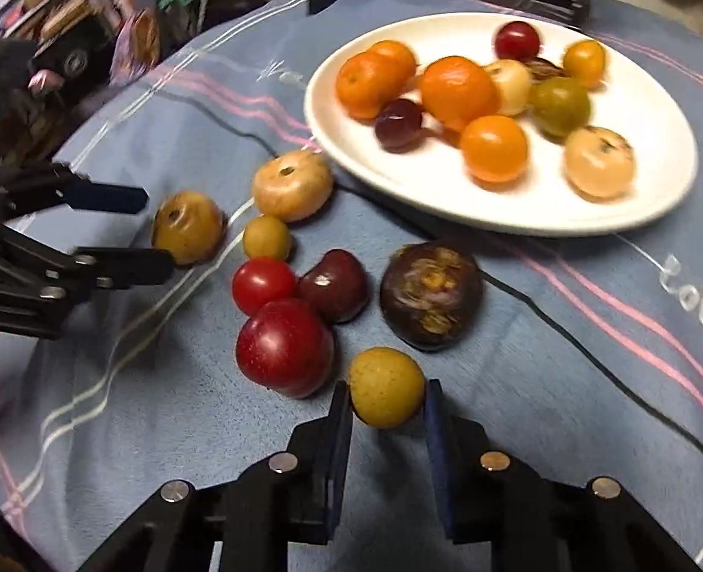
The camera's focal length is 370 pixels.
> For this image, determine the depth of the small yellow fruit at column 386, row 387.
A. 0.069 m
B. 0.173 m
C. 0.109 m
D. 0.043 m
C
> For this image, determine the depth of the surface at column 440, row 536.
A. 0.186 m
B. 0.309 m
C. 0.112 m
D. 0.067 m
C
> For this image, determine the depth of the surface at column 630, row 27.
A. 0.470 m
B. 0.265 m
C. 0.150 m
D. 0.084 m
B
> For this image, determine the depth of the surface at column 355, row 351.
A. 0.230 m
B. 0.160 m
B
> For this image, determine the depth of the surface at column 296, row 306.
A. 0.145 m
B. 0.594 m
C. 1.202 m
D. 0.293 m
A
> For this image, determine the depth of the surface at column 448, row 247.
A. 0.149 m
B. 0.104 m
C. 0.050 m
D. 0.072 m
A
